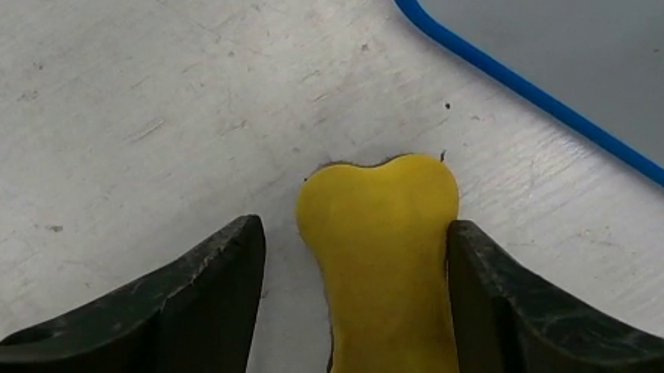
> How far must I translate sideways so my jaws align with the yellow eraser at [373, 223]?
Compared with the fingertips, the yellow eraser sits off to the side by 0.5 cm to the right.
